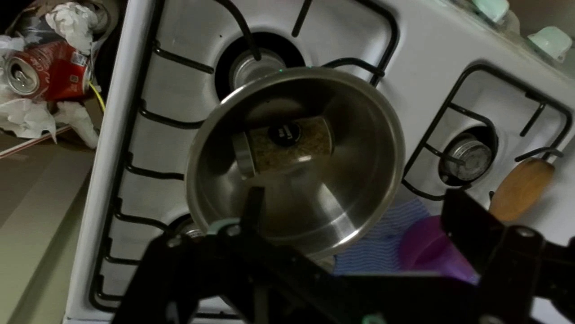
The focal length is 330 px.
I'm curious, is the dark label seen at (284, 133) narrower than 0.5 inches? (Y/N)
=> N
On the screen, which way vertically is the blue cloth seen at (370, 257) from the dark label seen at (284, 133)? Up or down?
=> down
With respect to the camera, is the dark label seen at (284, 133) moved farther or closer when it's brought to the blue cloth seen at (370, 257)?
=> farther
